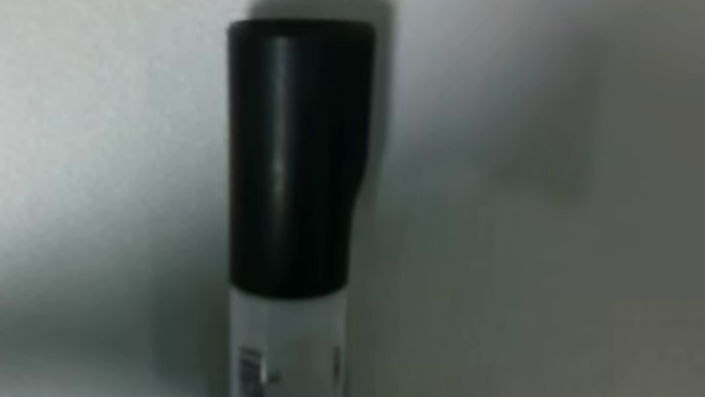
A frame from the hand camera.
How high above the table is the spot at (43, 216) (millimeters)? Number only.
0
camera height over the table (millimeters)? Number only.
106
